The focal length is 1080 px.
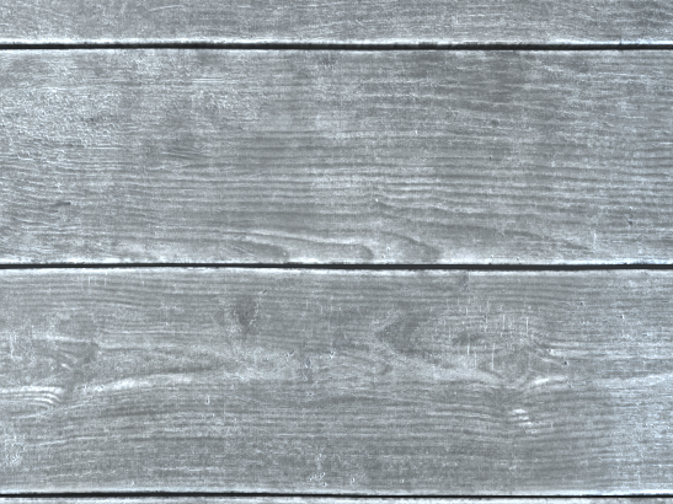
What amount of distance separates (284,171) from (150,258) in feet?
0.41

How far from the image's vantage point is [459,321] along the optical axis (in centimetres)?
84

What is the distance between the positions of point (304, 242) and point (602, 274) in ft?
0.76

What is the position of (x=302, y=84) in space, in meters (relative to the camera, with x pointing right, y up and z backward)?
(-0.03, 0.13, -0.85)

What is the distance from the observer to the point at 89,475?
83 centimetres

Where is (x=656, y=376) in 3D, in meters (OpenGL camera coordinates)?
(0.24, -0.09, -0.84)

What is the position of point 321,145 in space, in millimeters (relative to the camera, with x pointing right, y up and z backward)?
(-12, 84, -845)

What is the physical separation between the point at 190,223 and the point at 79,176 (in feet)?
0.31

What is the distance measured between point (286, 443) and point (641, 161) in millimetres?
351

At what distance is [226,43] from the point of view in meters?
0.85

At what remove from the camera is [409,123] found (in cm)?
85

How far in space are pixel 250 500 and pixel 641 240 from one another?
36cm

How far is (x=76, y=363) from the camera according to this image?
0.83 metres

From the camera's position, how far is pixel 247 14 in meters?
0.85

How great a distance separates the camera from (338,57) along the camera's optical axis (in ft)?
2.79

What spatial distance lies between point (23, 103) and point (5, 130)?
0.03 meters

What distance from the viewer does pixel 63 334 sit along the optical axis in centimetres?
83

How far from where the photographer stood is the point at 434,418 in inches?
32.9
